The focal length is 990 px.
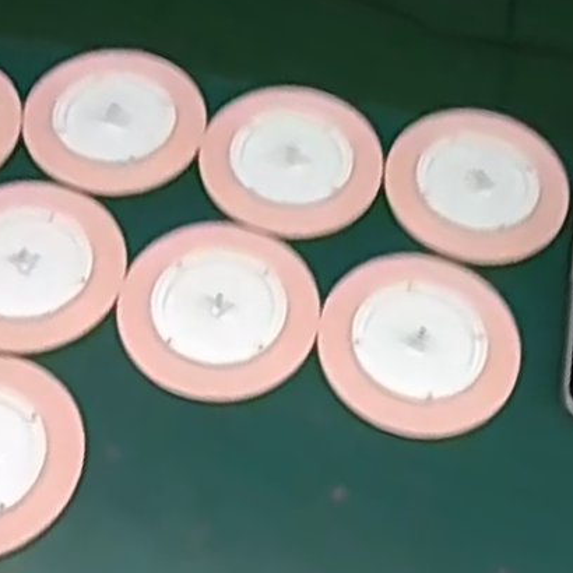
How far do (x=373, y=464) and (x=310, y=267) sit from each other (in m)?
0.112

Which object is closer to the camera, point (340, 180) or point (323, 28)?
point (340, 180)

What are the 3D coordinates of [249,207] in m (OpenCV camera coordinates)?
(-0.020, -0.043, 0.548)

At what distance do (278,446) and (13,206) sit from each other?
195mm

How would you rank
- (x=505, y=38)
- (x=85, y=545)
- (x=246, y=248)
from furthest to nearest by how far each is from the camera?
(x=505, y=38) → (x=246, y=248) → (x=85, y=545)

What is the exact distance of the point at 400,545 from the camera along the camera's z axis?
456 millimetres

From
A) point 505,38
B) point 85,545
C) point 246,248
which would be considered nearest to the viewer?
point 85,545

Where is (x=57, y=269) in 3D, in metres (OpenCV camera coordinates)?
(-0.119, -0.009, 0.515)

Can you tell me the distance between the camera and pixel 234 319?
50.8 cm

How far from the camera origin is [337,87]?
25.41 inches

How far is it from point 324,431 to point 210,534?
0.076 meters

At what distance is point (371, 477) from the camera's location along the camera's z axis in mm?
473

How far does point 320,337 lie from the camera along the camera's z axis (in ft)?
1.659

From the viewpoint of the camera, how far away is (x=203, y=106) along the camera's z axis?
581 millimetres

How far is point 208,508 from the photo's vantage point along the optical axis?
0.460 m

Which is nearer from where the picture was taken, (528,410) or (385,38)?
(528,410)

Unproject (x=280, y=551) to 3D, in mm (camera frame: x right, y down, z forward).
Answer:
(-3, 122, 452)

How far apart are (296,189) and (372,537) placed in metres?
0.199

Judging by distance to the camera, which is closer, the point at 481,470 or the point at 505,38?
the point at 481,470

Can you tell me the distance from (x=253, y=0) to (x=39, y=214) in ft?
0.775

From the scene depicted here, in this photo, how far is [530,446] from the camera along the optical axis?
1.574 feet

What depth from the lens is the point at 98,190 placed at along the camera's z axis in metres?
0.547

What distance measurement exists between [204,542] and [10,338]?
0.143 meters
